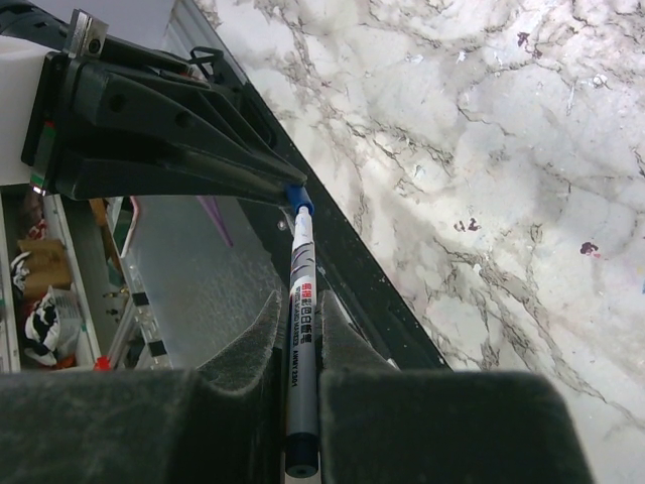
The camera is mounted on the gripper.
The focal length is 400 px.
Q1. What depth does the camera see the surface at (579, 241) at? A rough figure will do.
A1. ~0.25 m

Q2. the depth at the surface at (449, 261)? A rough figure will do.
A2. ~0.32 m

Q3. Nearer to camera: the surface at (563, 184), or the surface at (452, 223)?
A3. the surface at (563, 184)

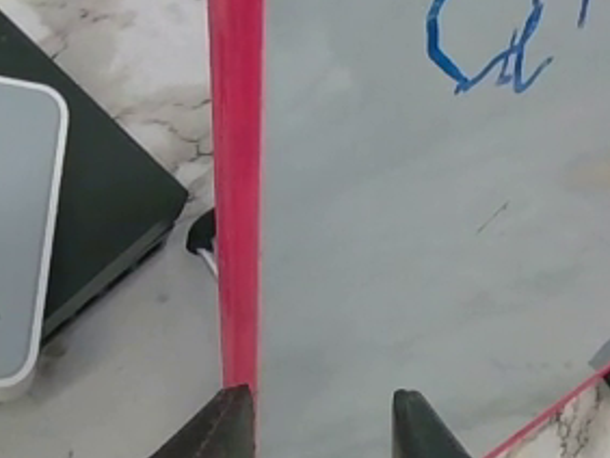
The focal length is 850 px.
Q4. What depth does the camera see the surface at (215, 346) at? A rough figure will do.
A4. ~0.35 m

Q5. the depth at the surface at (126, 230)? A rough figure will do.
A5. ~0.31 m

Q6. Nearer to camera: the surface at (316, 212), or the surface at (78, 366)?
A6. the surface at (316, 212)

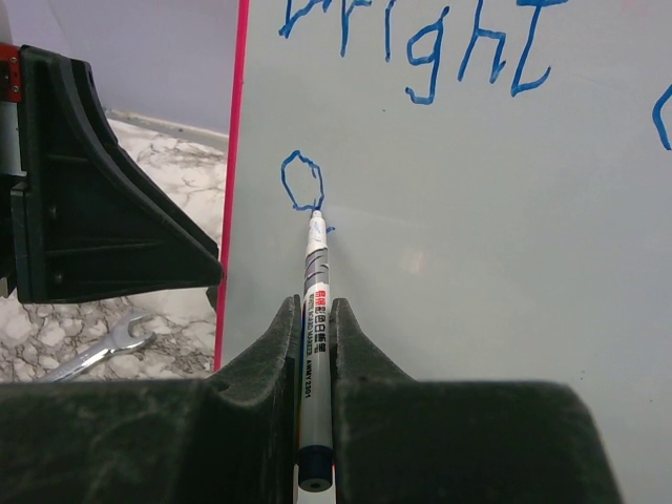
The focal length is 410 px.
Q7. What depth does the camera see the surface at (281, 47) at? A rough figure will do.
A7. ~0.18 m

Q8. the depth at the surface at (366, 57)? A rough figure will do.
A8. ~0.17 m

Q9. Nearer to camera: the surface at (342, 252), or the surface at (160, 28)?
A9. the surface at (342, 252)

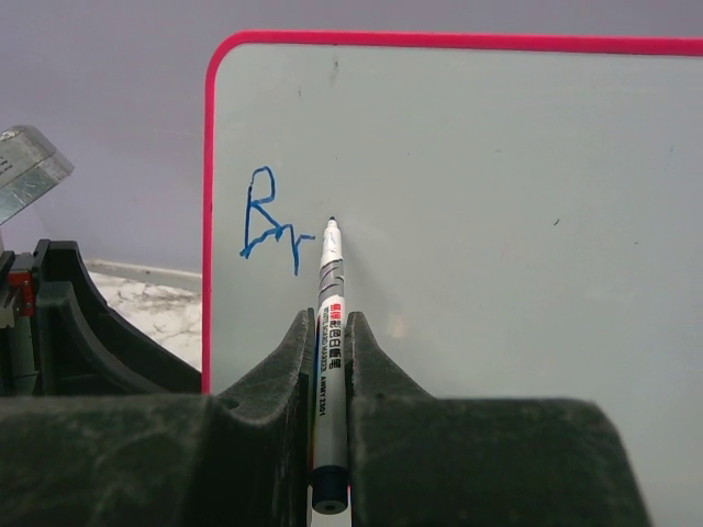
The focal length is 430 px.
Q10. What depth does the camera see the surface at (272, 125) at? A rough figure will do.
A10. ~0.21 m

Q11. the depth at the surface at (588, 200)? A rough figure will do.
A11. ~0.17 m

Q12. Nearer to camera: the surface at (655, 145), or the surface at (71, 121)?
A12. the surface at (655, 145)

